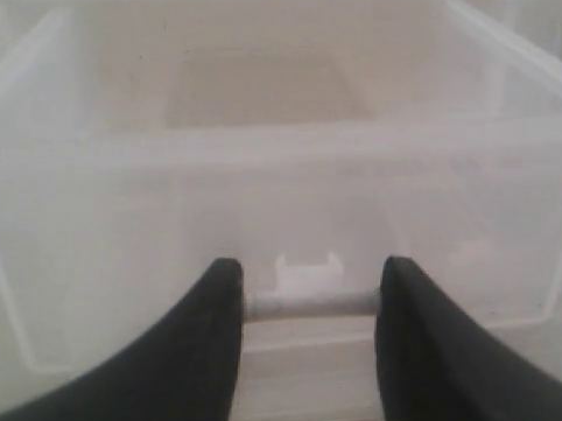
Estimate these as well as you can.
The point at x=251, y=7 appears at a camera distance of 21.7 cm.
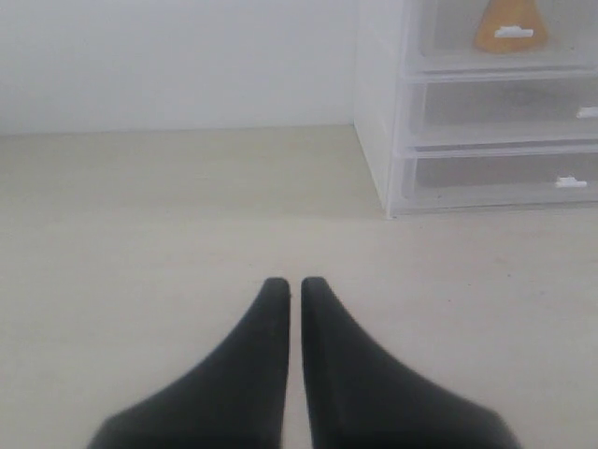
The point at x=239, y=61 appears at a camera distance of 62.9 cm.
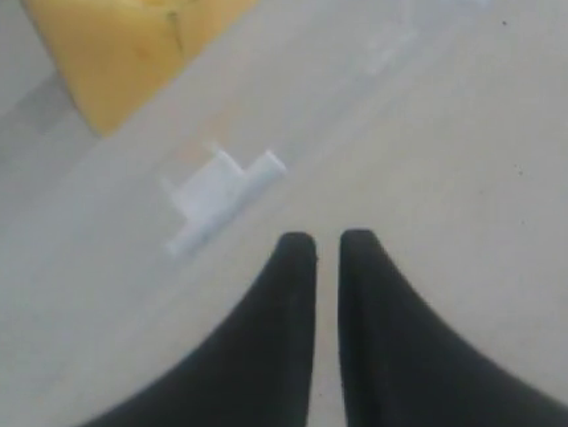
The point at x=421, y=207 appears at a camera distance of 31.4 cm.
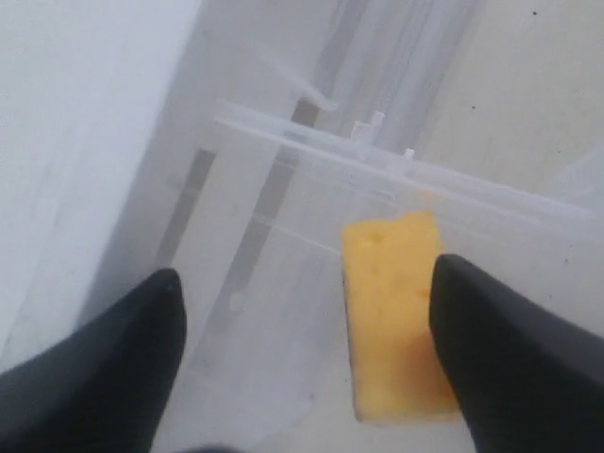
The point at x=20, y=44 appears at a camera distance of 15.6 cm.
